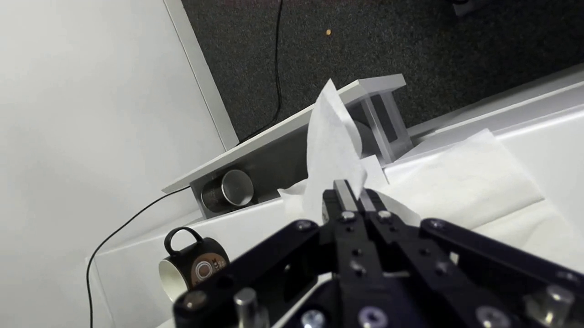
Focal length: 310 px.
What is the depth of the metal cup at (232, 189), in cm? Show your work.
Real size ≈ 12.8 cm
Opposite edges: (204, 206), (251, 180)
Size in the image = √((251 − 204)² + (206 − 180)²) = 54 px
Distance = focal length × real size ÷ size in the image = 310 × 12.8 ÷ 54 = 73.5 cm
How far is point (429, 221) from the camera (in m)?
0.122
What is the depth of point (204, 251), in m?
0.537
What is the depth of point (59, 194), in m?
1.108
